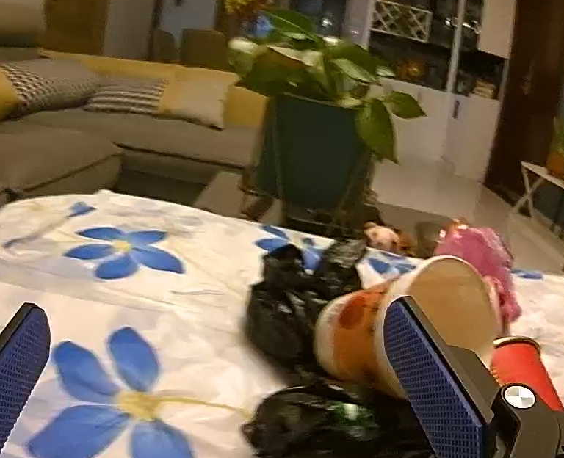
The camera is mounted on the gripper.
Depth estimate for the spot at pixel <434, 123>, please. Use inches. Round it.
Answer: Looks like 184 inches.
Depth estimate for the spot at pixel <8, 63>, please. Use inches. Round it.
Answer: Looks like 62 inches.
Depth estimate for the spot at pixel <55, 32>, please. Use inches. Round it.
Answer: Looks like 97 inches.
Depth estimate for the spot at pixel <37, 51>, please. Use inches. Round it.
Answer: Looks like 79 inches.
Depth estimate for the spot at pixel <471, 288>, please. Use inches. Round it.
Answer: Looks like 8 inches.
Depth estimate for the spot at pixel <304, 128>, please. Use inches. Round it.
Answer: Looks like 23 inches.
